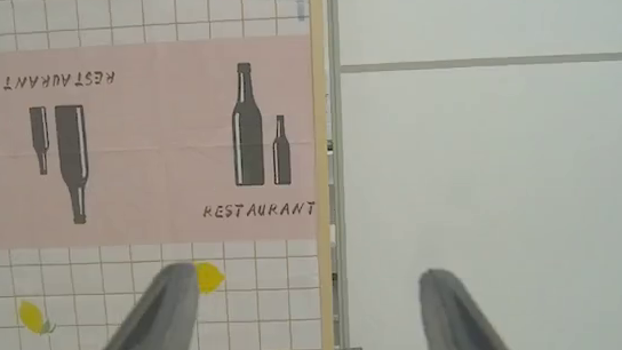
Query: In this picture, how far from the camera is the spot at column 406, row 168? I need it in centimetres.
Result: 105.8 centimetres.
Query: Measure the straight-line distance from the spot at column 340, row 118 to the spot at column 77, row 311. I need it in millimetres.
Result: 567 millimetres.
